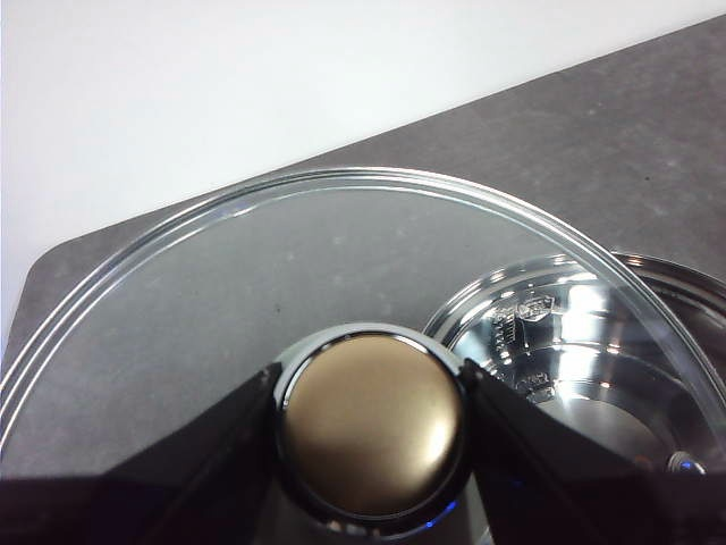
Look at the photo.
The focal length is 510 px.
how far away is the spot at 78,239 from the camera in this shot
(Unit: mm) Depth: 801 mm.
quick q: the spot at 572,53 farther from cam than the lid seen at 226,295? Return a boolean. True
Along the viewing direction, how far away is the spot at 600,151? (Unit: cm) The spot at 600,151 sits about 67.9 cm away.
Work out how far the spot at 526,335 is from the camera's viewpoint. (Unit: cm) About 38.4 cm from the camera.
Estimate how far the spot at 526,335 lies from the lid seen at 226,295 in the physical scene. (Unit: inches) My estimate is 15.3 in.
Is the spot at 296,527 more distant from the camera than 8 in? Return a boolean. False
